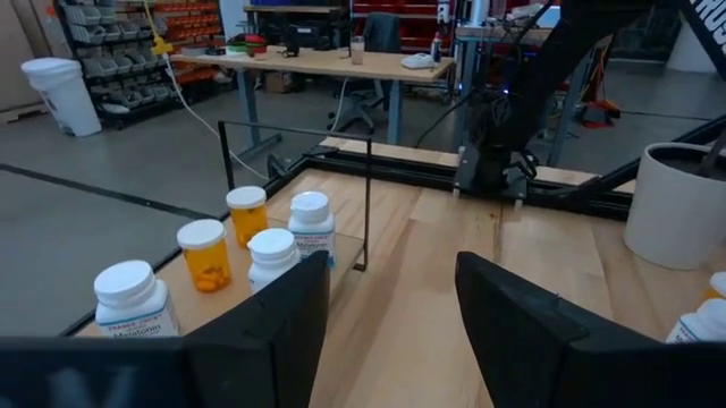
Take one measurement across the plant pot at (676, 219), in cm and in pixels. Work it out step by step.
True size ≈ 17.4 cm
Edges: (667, 266), (695, 145)
Apparent size = √((695 - 667)² + (266 - 145)²) = 124 px
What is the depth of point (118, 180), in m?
2.587
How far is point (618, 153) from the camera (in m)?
2.906
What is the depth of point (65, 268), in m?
1.757
